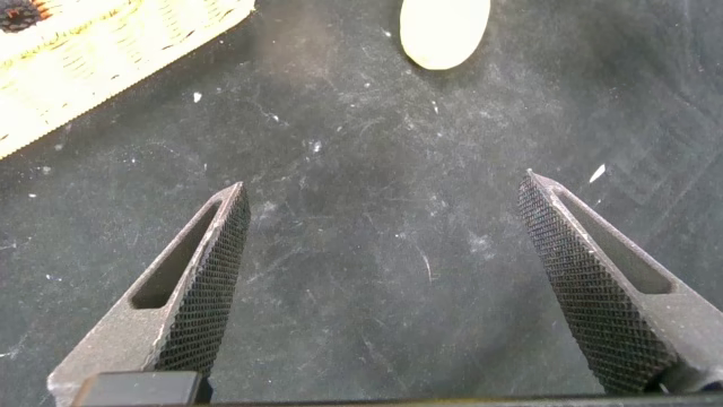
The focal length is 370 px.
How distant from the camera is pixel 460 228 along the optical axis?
267 millimetres

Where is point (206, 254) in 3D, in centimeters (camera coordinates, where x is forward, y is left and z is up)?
(8.9, 3.6, -1.3)

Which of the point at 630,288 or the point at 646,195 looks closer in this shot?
the point at 630,288

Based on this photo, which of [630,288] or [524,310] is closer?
[630,288]

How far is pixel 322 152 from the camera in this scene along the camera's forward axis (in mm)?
264

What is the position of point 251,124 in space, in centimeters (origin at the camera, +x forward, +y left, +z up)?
(26.0, 7.4, 5.5)

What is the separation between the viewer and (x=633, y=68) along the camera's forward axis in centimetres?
33.8

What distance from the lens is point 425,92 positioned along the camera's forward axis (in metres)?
0.292

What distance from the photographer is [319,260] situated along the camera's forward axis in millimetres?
243

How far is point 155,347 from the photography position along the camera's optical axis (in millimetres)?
67

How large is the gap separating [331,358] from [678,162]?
0.341m

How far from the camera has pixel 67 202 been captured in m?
0.225

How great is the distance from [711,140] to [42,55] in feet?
1.682

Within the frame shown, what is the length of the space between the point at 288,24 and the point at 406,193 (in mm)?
163

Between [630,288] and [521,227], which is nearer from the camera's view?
[630,288]

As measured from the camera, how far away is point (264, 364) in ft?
0.725

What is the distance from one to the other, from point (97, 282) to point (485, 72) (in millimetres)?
321
